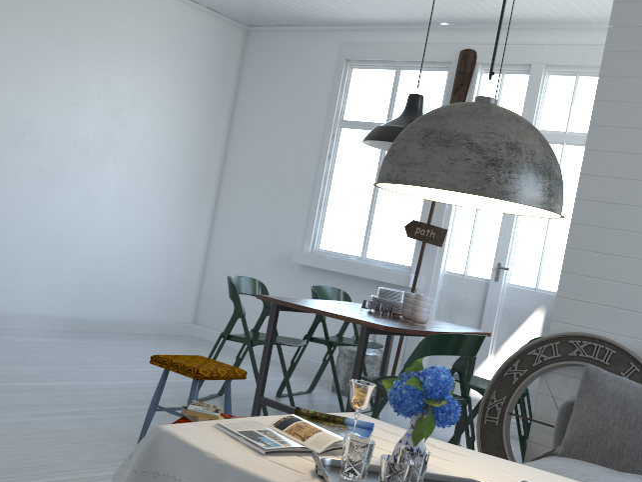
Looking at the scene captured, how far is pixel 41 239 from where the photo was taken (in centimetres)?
857

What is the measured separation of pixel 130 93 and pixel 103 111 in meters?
0.39

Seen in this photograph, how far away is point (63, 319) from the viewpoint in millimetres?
8879

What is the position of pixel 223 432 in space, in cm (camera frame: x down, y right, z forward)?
(62, -32, 285)

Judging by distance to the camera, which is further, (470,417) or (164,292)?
(164,292)

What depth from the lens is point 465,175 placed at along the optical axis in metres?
2.53

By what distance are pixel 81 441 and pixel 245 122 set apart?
230 inches

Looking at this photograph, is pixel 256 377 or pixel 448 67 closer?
pixel 256 377

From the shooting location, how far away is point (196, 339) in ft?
33.1

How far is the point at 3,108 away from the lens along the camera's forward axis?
8.05 m

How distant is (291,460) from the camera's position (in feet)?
8.78

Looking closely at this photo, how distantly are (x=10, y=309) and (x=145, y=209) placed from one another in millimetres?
1864

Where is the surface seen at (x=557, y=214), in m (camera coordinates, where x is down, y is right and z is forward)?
(-0.08, 0.75, 2.82)

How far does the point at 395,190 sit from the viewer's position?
9.88 ft

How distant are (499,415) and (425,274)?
3334 millimetres

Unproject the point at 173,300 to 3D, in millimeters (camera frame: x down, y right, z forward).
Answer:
(681, -1693, 10078)

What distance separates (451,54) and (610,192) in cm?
381

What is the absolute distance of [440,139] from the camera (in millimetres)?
2599

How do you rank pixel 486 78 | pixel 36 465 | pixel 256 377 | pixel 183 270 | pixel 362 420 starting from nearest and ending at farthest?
pixel 362 420
pixel 36 465
pixel 256 377
pixel 486 78
pixel 183 270

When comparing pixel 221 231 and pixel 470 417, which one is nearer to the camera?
pixel 470 417

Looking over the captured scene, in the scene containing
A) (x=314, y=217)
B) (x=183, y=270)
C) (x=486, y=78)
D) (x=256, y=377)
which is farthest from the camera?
(x=183, y=270)

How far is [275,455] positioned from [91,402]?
3.63 meters

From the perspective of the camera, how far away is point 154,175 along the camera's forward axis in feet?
31.4
